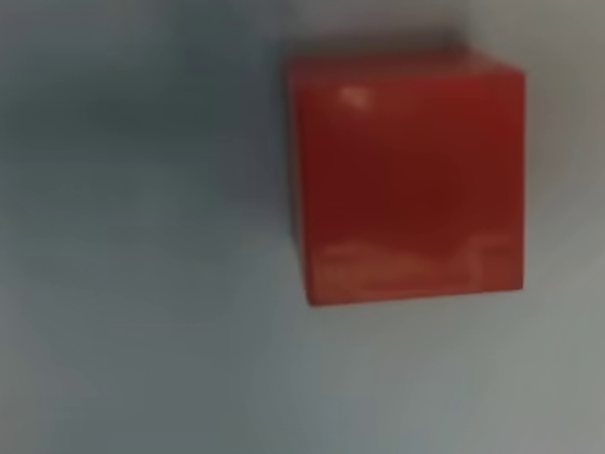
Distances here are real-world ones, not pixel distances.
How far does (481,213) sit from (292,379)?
0.261 feet

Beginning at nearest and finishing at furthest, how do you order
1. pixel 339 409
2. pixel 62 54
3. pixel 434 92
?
pixel 434 92, pixel 62 54, pixel 339 409

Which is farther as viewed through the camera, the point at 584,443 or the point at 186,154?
the point at 584,443

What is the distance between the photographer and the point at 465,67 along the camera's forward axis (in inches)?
7.49

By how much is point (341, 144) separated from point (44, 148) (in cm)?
7.9

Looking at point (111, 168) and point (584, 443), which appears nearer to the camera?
point (111, 168)

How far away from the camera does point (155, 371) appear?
0.241 m

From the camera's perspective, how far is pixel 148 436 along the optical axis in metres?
0.246

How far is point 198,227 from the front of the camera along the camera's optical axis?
0.233m

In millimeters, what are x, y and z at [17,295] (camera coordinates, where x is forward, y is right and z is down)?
(235, -65, 16)

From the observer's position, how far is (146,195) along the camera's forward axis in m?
0.230

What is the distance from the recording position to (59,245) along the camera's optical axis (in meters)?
0.232

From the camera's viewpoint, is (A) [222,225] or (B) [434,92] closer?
(B) [434,92]

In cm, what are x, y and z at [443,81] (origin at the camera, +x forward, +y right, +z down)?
(17.7, 2.4, -2.5)

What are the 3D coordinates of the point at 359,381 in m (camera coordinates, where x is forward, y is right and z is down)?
(0.245, 0.014, 0.037)

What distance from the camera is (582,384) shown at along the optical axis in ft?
0.815

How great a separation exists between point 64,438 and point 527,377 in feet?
0.369

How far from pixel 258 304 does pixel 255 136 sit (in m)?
0.040

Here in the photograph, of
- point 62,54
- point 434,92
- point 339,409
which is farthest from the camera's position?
point 339,409

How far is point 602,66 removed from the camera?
228mm

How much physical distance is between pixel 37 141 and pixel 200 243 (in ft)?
0.138

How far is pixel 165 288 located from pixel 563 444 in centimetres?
10.6

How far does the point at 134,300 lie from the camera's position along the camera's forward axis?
23.7cm
